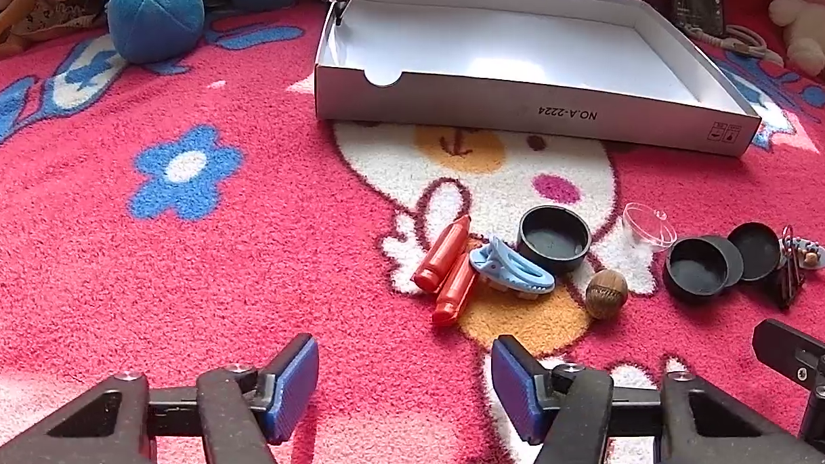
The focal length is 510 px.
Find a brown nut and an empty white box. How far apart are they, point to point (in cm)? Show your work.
Brown nut: pixel (606, 294), depth ≈ 19.3 cm
Empty white box: pixel (540, 114), depth ≈ 28.5 cm
Gap across the image ≈ 9.2 cm
Depth gap = 28.5 - 19.3 = 9.2 cm
Distance = sqrt(gap across the image^2 + depth gap^2) = sqrt(9.2^2 + 9.2^2) = 13.0 cm
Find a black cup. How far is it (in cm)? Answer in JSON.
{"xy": [552, 240], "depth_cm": 22.7}
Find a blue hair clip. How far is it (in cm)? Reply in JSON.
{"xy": [509, 268], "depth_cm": 19.8}
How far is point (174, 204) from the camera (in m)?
0.23
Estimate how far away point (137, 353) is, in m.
0.17
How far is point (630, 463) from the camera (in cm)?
15.1
